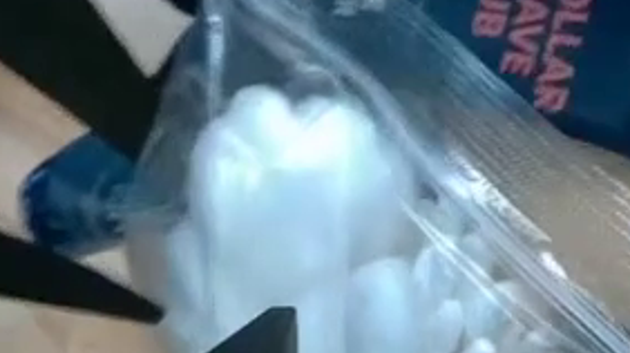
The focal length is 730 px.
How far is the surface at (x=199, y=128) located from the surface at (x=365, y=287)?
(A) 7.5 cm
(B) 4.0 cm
B
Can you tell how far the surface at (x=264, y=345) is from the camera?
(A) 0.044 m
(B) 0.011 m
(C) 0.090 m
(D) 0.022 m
C
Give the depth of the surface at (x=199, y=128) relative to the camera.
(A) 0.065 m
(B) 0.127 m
B
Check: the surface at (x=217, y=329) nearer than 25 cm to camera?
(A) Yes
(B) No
A
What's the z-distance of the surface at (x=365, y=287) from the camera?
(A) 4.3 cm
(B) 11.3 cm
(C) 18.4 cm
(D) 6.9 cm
B
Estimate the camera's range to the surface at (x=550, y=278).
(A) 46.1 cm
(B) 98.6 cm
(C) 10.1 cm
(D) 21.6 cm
C
